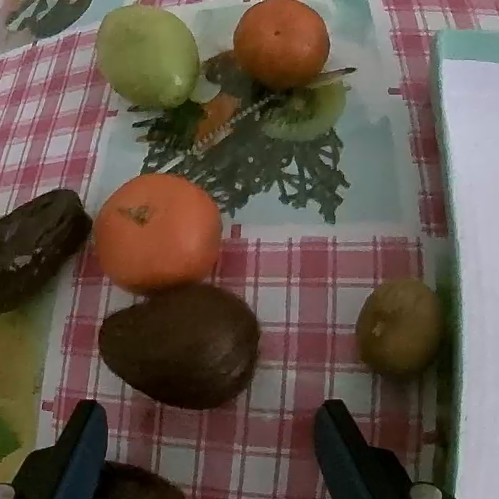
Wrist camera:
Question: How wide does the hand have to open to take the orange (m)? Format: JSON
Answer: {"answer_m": 0.039}

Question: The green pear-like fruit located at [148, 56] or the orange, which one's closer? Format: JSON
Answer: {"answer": "orange"}

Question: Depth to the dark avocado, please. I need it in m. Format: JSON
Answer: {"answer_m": 0.112}

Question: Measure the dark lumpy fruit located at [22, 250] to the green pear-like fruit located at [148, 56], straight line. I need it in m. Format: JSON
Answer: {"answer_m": 0.084}

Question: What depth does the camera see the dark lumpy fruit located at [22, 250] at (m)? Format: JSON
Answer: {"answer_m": 0.144}

